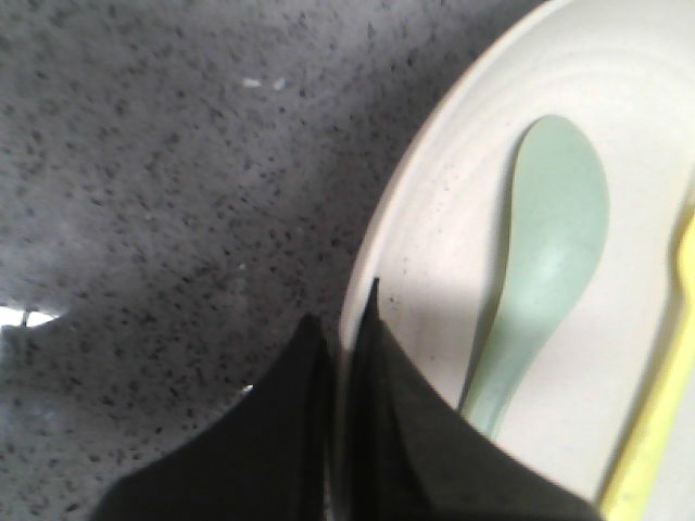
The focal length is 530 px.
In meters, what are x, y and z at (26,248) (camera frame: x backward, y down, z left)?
(-0.140, 0.003, 0.084)

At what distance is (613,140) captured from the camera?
0.607ft

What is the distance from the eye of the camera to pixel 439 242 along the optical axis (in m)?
0.159

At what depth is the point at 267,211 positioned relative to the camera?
6.30 inches

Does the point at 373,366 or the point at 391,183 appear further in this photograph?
the point at 391,183

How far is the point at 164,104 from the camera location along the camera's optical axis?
15.0 cm

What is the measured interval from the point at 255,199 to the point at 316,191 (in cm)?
1.9

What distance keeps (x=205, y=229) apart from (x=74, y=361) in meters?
0.049

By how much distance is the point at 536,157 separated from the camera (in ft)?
0.567

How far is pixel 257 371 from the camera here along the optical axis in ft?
0.525

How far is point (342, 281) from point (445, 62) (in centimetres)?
8.0

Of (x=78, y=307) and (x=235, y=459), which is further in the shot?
(x=78, y=307)

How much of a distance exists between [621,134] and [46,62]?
18.0 centimetres

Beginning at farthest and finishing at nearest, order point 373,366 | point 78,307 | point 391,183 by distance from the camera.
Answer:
point 78,307
point 391,183
point 373,366

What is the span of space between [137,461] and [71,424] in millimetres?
21

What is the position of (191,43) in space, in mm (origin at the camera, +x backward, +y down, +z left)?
(-152, -55, 44)

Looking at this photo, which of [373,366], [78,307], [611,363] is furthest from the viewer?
[611,363]

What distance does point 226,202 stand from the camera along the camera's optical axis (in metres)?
0.156

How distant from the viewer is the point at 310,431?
8.3cm

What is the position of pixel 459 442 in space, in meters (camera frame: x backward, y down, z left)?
(-0.073, 0.028, -0.015)

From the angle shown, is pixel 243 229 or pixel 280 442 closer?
pixel 280 442

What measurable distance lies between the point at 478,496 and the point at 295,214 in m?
0.114

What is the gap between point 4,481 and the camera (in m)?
0.140
